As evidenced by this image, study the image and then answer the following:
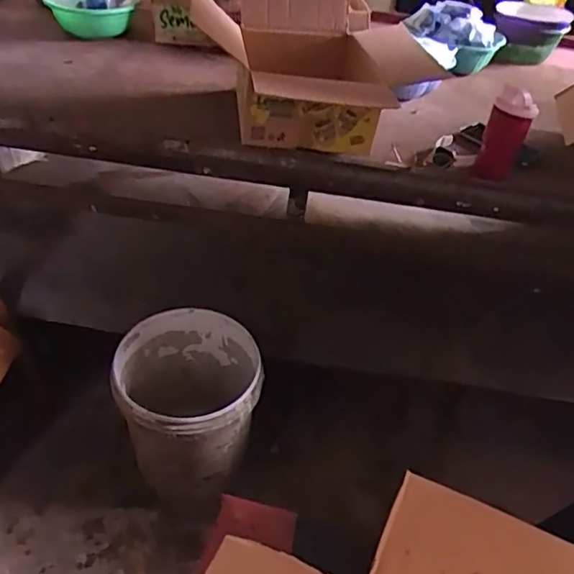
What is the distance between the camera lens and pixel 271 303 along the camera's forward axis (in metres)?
1.250

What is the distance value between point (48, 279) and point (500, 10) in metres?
1.429

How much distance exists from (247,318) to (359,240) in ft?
1.020

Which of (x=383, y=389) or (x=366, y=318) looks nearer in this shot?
(x=366, y=318)

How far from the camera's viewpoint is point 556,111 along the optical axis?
119.1cm

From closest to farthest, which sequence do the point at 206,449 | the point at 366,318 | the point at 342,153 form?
the point at 342,153
the point at 206,449
the point at 366,318

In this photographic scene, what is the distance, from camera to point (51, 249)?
1419 mm

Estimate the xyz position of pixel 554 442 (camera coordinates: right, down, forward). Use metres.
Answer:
(0.638, 0.371, 1.343)

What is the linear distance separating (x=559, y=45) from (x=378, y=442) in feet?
3.990

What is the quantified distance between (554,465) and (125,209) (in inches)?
45.31

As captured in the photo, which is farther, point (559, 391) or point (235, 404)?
point (559, 391)

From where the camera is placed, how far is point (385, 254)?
3.899 feet

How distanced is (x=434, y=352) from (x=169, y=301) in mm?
638

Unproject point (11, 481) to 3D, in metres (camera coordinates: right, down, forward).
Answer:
(-0.610, 0.430, 1.248)

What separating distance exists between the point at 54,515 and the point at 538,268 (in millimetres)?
1177

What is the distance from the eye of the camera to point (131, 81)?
4.356ft

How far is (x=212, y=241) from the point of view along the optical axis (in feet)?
3.830

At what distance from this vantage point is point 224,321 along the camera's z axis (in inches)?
50.34

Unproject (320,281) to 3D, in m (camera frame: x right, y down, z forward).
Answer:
(0.072, -0.012, 1.217)

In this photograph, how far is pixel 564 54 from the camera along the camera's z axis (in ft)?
5.270

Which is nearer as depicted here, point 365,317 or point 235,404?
point 235,404

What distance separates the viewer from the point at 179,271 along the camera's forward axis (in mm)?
1219

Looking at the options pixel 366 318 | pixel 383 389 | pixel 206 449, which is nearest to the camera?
pixel 206 449
